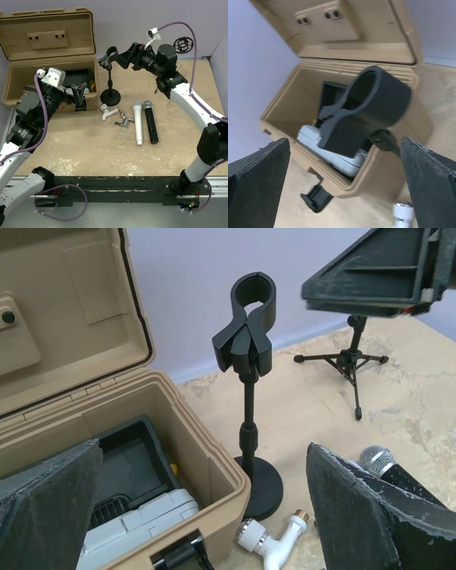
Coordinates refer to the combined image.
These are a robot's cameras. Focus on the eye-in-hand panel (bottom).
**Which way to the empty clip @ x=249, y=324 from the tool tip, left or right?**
Right

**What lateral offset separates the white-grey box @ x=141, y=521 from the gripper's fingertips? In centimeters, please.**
Left by 7.6 cm

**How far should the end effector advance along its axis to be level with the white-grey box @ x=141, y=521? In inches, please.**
About 2.4 in

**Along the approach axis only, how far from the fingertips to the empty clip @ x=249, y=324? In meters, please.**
About 0.176 m

